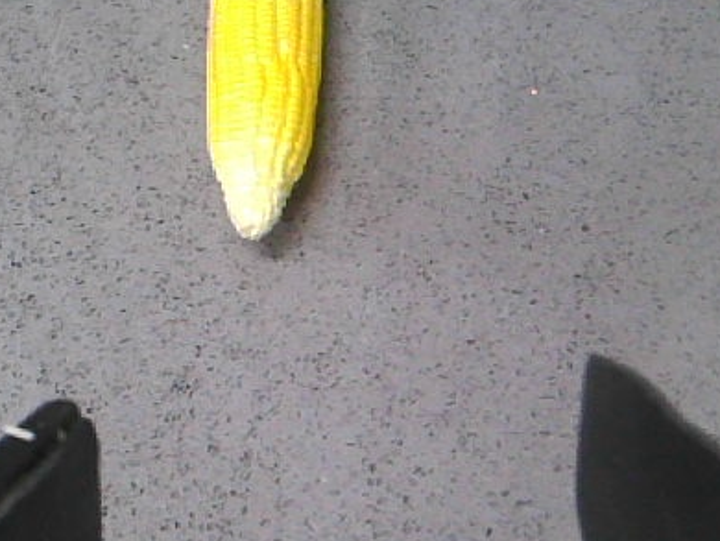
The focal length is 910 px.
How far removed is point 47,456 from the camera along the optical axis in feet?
0.320

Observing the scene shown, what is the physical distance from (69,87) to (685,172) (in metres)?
0.273

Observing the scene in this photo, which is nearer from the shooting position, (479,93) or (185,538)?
(185,538)

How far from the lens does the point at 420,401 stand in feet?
1.041

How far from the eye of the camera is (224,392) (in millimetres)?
318

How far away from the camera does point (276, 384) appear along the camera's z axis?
12.60 inches

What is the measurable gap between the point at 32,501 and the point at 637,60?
390mm

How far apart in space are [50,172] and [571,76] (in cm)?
23.6

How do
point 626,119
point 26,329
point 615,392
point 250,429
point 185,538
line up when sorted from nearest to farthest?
point 615,392 → point 185,538 → point 250,429 → point 26,329 → point 626,119

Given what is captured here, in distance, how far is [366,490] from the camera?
0.299m

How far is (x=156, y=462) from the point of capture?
302mm

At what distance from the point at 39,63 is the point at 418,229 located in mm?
199

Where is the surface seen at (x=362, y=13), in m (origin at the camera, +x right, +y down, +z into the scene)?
(0.001, -0.127, 0.444)

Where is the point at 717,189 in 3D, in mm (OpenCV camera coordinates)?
(146, -34, 378)

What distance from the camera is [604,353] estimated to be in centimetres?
33.1

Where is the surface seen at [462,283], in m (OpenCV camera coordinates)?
(0.039, 0.005, 0.347)

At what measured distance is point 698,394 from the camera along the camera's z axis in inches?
12.67

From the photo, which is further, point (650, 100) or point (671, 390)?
point (650, 100)

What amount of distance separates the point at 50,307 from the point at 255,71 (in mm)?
120

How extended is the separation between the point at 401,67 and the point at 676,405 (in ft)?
0.638

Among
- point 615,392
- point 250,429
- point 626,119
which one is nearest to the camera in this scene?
point 615,392

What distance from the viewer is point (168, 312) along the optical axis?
337mm

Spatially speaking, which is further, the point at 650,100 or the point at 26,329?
the point at 650,100
